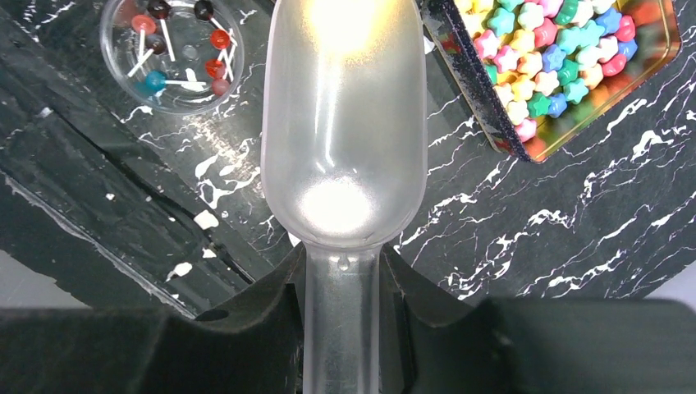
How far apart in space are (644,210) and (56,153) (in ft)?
2.10

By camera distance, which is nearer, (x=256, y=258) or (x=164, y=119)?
(x=164, y=119)

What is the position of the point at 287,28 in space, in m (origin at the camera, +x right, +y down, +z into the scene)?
(-0.020, -0.056, 0.116)

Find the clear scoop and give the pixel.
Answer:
(343, 139)

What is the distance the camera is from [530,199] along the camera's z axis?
1.323 ft

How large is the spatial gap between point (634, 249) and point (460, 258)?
0.861 feet

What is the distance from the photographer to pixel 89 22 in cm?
25.7

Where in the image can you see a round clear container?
(185,103)

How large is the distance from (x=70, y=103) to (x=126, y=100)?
0.139 ft

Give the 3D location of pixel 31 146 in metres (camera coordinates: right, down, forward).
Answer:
(-0.250, -0.043, 0.278)

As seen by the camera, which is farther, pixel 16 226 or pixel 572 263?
pixel 572 263

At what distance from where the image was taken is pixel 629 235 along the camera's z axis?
46.2 cm

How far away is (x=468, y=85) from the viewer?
0.32 meters

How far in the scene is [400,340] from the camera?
69 mm

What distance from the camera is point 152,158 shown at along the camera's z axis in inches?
12.00

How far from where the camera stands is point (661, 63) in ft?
1.05

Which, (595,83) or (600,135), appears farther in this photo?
(600,135)

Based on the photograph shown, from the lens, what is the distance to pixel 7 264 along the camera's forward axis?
0.30m

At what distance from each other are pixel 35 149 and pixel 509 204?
44.8cm
